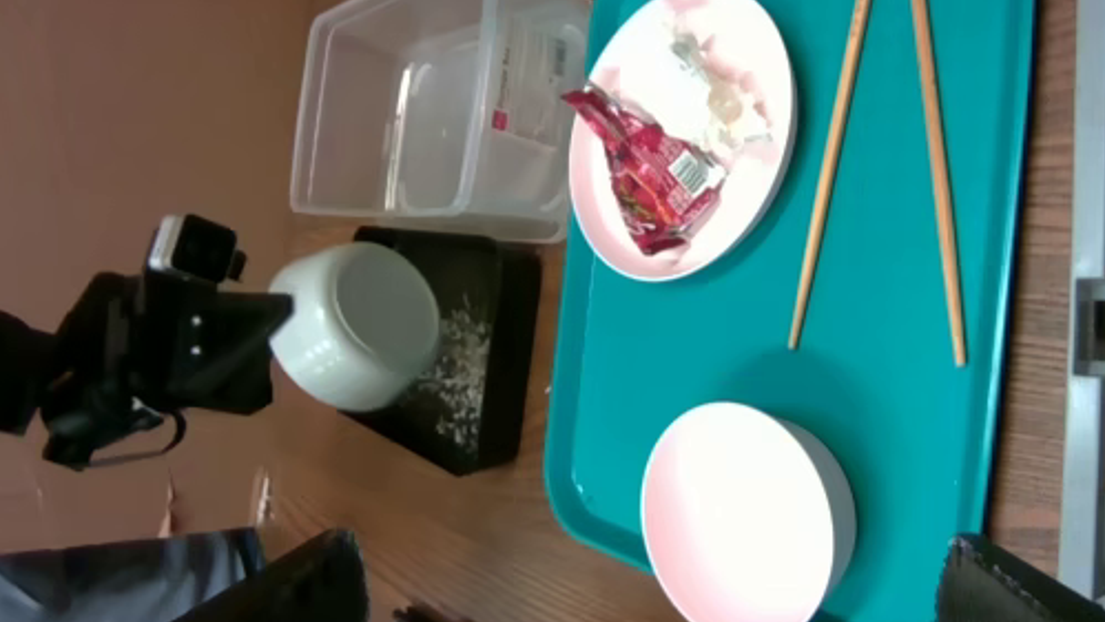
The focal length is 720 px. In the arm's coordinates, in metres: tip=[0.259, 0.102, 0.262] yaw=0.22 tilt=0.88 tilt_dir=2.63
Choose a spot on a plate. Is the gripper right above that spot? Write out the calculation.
Plate: pixel (645, 63)
Going straight down, the gripper lands at: (1093, 451)
Offset right in the image ≈ -0.249 m
Offset up in the image ≈ 0.242 m
Image right, in the arm's axes = (cos(yaw), sin(yaw)) = (cos(0.22), sin(0.22)) = (0.976, 0.218)
Image up, in the arm's axes = (-sin(yaw), cos(yaw)) = (-0.218, 0.976)
Move = offset right × image right + offset up × image up = -0.249 × (0.976, 0.218) + 0.242 × (-0.218, 0.976) = (-0.296, 0.182) m
New position = tip + move = (0.259, 0.102) + (-0.296, 0.182) = (-0.037, 0.284) m
Length of the move = √((-0.296)² + 0.182²) = 0.347 m
Lined up (within 0.02 m)? 0.347 ≥ 0.02, so no
